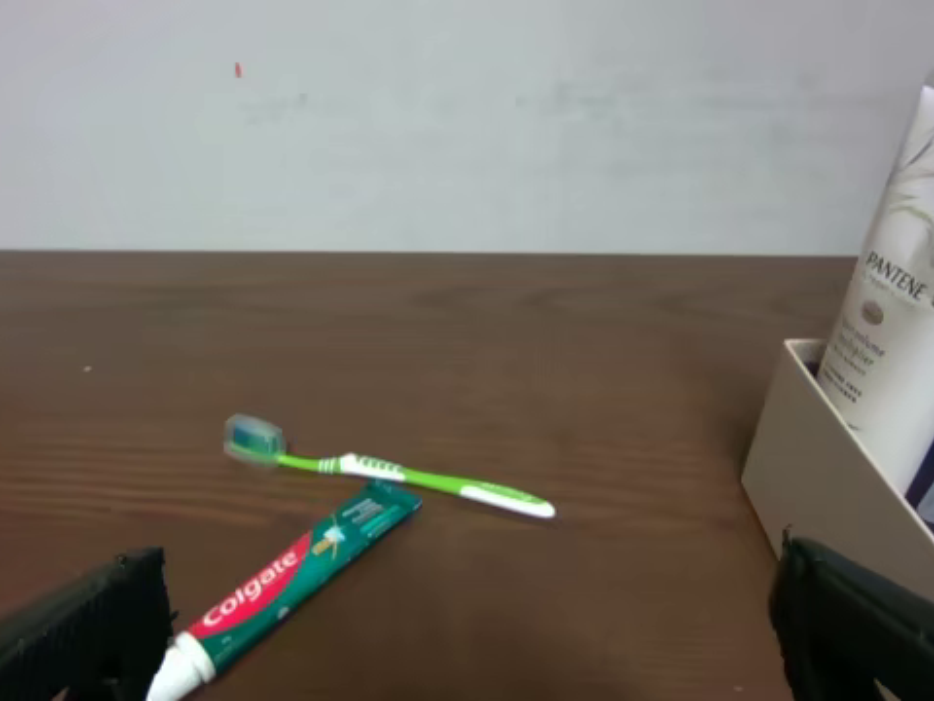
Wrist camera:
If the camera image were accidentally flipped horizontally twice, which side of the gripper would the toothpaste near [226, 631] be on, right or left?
Left
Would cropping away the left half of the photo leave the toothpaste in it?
No
